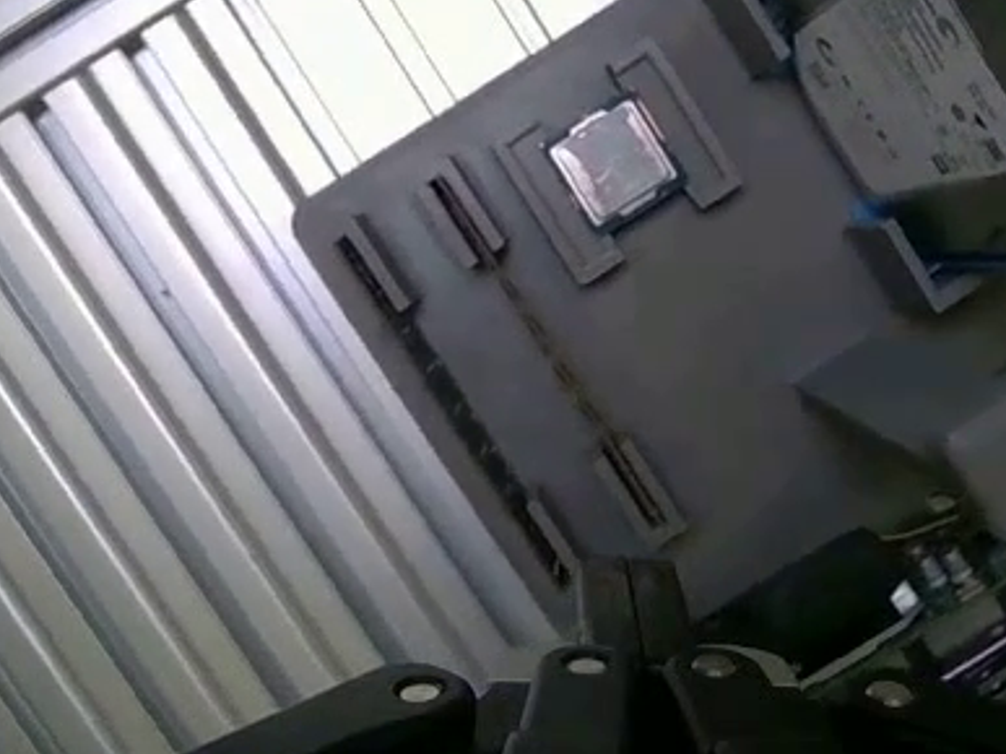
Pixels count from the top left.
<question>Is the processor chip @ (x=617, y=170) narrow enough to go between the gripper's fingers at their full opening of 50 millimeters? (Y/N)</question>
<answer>Y.</answer>
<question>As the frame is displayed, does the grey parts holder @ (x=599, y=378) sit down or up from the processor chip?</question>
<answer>Down.</answer>
